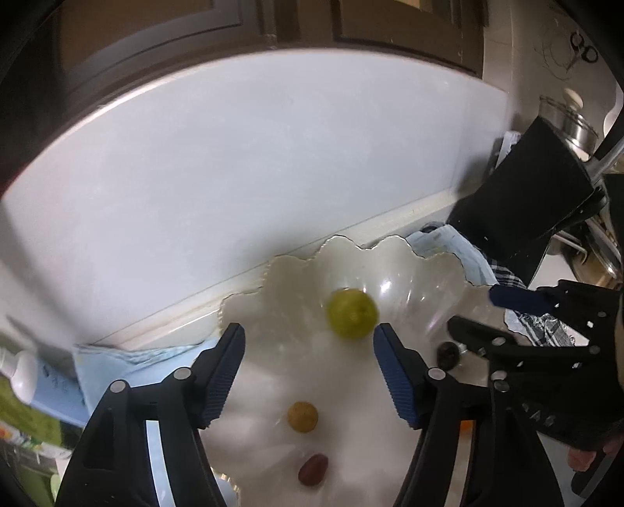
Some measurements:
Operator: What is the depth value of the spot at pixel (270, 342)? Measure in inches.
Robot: 8 inches
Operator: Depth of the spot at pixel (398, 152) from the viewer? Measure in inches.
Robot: 9 inches
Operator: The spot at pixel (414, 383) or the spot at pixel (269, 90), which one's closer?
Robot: the spot at pixel (414, 383)
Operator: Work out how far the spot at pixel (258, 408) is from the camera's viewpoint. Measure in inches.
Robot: 7 inches
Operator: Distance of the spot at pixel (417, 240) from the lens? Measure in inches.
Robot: 11 inches
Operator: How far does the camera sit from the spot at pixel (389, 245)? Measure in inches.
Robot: 9 inches
